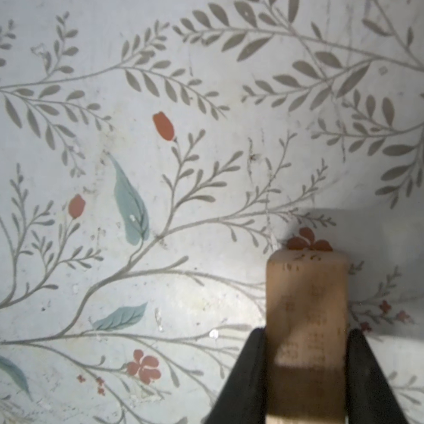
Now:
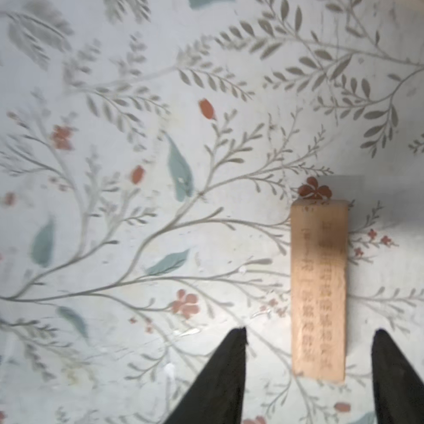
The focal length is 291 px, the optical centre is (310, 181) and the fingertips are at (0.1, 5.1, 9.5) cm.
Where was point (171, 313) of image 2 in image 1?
[127, 375]
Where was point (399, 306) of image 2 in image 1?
[414, 396]
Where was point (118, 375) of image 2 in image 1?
out of view
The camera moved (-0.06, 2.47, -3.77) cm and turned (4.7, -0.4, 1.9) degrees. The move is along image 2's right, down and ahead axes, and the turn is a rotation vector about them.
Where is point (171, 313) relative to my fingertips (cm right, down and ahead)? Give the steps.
Match in image 1: (127, 375)
Lens distortion: small
Without the rotation = (127, 375) rotated by (-4.7, 0.4, -1.9) degrees = (126, 417)
Shift in y = 417 − 313 = 104 px
Pixels from centre = 417 − 181 = 236 px
Depth = (focal length × move down − pixels from centre × move ahead) / shift = (291 × 2.47 − 236 × (-3.77)) / 104 = (718.77 − (-889.72)) / 104 = 1608.49 / 104 = 15.5 cm
Right of the camera ≈ -7.4 cm
Down from the camera ≈ 6.6 cm
Offset = (right, down, depth) − fingertips = (-7.4, 6.6, 15.5) − (0.1, 5.1, 9.5) = (-7.5, 1.5, 6.0) cm
Between the fingers? no
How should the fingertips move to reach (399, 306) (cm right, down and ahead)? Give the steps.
Match in image 1: (414, 396)
Lens distortion: small
Without the rotation = (414, 396) rotated by (-4.7, 0.4, -1.9) degrees = (431, 432)
Shift in y = 432 − 306 = 126 px
Pixels from centre = 432 − 181 = 251 px
Depth = (focal length × move down − pixels from centre × move ahead) / shift = (291 × 2.47 − 251 × (-3.77)) / 126 = (718.77 − (-946.27)) / 126 = 1665.04 / 126 = 13.2 cm
Right of the camera ≈ 4.0 cm
Down from the camera ≈ 5.3 cm
Offset = (right, down, depth) − fingertips = (4.0, 5.3, 13.2) − (0.1, 5.1, 9.5) = (3.9, 0.2, 3.7) cm
Between the fingers? no
